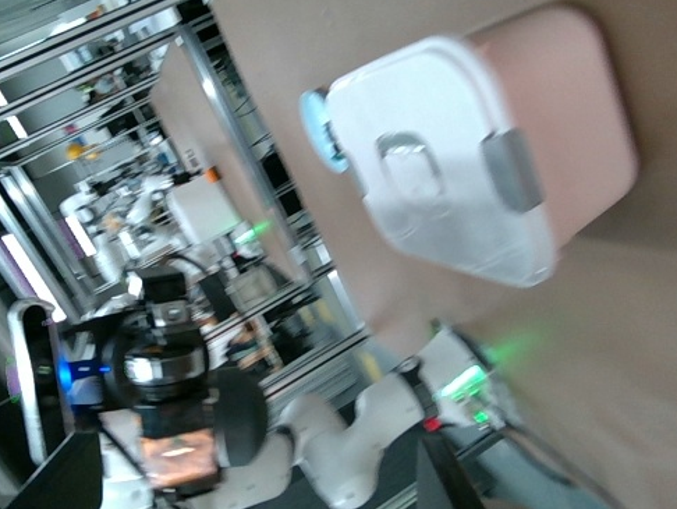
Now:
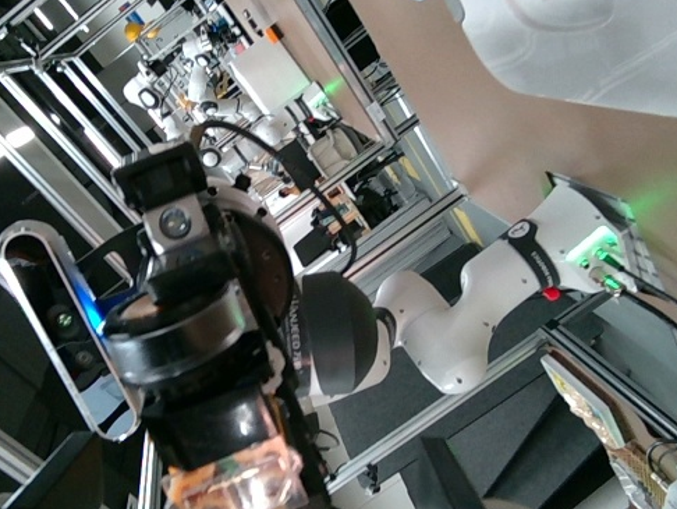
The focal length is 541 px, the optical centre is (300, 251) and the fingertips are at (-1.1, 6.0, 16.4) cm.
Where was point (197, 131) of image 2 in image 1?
[163, 259]
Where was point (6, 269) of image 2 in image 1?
[16, 329]
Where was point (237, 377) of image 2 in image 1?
[193, 392]
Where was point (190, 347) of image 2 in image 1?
[173, 372]
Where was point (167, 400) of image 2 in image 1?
[156, 398]
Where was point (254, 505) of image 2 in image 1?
[184, 469]
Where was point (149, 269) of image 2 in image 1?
[154, 333]
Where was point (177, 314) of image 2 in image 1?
[171, 354]
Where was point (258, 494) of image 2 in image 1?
[188, 463]
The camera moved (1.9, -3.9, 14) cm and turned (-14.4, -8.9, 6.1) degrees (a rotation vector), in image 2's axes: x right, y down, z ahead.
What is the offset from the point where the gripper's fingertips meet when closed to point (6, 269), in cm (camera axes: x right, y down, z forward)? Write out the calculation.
Same point in image 1: (16, 329)
Lens distortion: small
Corrected for the turn = (16, 329) rotated by (14.4, 8.9, -6.1) degrees = (120, 215)
Disparity in x = 120 − 6 = 114 px
Pixels from centre = 120 − 300 = -180 px
Depth = (focal length × move right − pixels from centre × move ahead) / disparity = (541 × 1.9 − (-180) × 14) / 114 = (1027.9 − (-2520)) / 114 = 3547.9 / 114 = 31.1 cm
Right of the camera ≈ -17.1 cm
Down from the camera ≈ 1.0 cm
Offset = (right, down, depth) − fingertips = (-17.1, 1.0, 31.1) − (-1.1, 6.0, 16.4) = (-16.0, -5.0, 14.7) cm
Is that point where the fingertips would close? no
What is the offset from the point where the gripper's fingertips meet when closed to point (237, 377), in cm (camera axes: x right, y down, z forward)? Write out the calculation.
Same point in image 1: (193, 392)
Lens distortion: small
Corrected for the turn = (193, 392) rotated by (14.4, 8.9, -6.1) degrees = (288, 257)
Disparity in y = 257 − 377 = -120 px
Pixels from centre = 257 − 251 = 6 px
Depth = (focal length × move down − pixels from centre × move ahead) / disparity = (541 × (-3.9) − 6 × 14) / (-120) = (-2109.9 − 84) / (-120) = -2193.9 / (-120) = 18.3 cm
Right of the camera = (x − centre x) × depth / focal length = (237 − 300) × 18.3 / 541 = -2.1 cm
Down from the camera = (y − centre y) × depth / focal length = (377 − 251) × 18.3 / 541 = 4.3 cm
Offset = (right, down, depth) − fingertips = (-2.1, 4.3, 18.3) − (-1.1, 6.0, 16.4) = (-1.0, -1.7, 1.9) cm
Is that point where the fingertips would close? no
